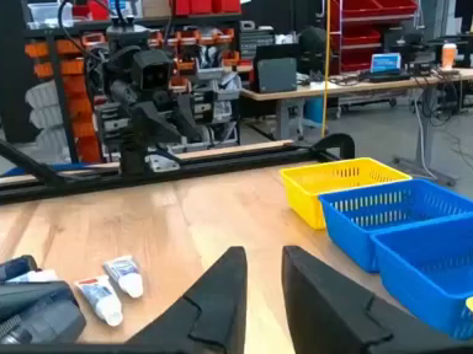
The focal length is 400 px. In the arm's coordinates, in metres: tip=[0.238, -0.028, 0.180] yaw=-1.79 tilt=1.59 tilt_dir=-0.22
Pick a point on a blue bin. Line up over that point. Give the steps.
Blue bin: at (461, 257)
Where the gripper would land: below the image
Offset right in the image ≈ 0.224 m
Offset up in the image ≈ 0.275 m
Image right, in the arm's axes = (cos(yaw), sin(yaw)) = (cos(-1.79), sin(-1.79)) = (-0.217, -0.976)
Image up, in the arm's axes = (-sin(yaw), cos(yaw)) = (0.976, -0.217)
Move = offset right · image right + offset up · image up = 0.224 · (-0.217, -0.976) + 0.275 · (0.976, -0.217) = (0.220, -0.278) m
Goal = tip + move = (0.238, -0.028) + (0.220, -0.278) = (0.458, -0.306) m
Distance to move = √(0.220² + (-0.278)²) = 0.355 m
Lined up to begin with (within 0.02 m)? 0.355 ≥ 0.02, so no
